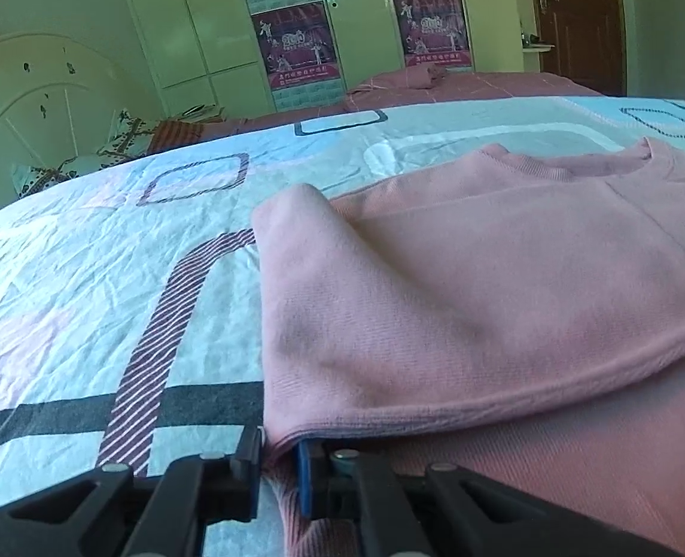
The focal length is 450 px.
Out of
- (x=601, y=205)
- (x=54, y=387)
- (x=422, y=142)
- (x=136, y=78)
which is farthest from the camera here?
(x=136, y=78)

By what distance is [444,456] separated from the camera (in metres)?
0.130

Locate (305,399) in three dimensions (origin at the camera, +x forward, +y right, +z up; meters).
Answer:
(0.133, -0.011, -0.037)

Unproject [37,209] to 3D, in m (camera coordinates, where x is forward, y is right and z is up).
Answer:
(0.445, -0.363, 0.095)

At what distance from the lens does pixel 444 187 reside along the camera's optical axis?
12.01 inches

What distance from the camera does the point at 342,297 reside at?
0.600 feet

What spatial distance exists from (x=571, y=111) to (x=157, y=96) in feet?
7.512

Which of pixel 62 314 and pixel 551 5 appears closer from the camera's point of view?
pixel 62 314

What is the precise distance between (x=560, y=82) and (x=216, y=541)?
6.446 feet

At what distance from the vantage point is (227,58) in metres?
2.149

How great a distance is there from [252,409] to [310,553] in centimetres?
7.1

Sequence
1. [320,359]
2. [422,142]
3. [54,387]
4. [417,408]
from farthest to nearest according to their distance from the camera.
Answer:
[422,142], [54,387], [320,359], [417,408]

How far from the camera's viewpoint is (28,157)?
0.989m

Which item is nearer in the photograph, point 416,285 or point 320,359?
point 320,359

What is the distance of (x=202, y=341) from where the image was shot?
0.679ft

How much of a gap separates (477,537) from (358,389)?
7.8 centimetres

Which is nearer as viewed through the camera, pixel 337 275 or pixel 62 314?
pixel 337 275

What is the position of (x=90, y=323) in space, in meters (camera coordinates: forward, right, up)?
(0.234, -0.149, -0.024)

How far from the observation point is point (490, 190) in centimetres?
29.0

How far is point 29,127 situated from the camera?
1.002m

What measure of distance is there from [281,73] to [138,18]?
85.3 centimetres

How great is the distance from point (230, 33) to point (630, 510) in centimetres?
249.7

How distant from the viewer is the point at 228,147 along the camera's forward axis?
49.3 centimetres
